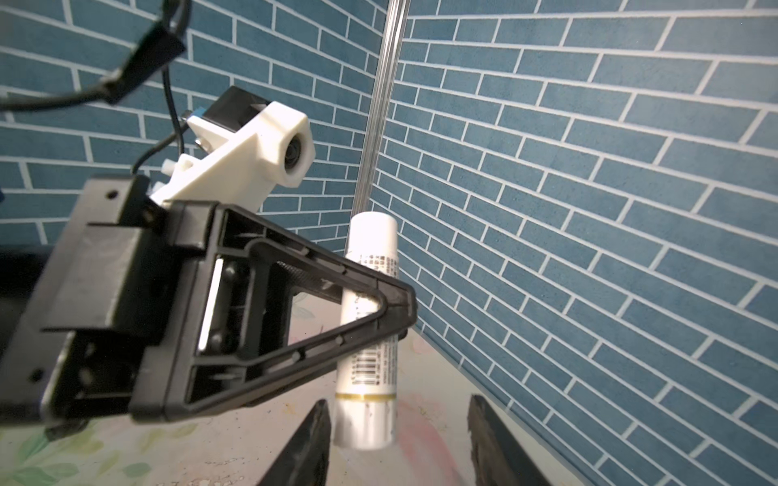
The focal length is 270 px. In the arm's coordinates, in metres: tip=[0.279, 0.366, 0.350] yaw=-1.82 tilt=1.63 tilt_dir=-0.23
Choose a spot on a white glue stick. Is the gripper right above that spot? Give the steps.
White glue stick: at (366, 385)
Going straight down, the gripper lands at: (384, 434)
Offset right in the image: about -0.010 m
Offset up in the image: about 0.010 m
Image right, in the arm's axes = (cos(yaw), sin(yaw)) = (cos(-1.82), sin(-1.82)) = (-0.247, -0.969)
Image up, in the arm's axes = (-sin(yaw), cos(yaw)) = (0.969, -0.247)
Move = offset right * image right + offset up * image up = -0.010 * (-0.247, -0.969) + 0.010 * (0.969, -0.247) = (0.012, 0.007) m
New position = tip + move = (0.279, 0.366) + (0.012, 0.007) = (0.291, 0.373) m
Length of the move = sqrt(0.012^2 + 0.007^2) = 0.014 m
Lined up (within 0.02 m)? 0.014 < 0.02, so yes
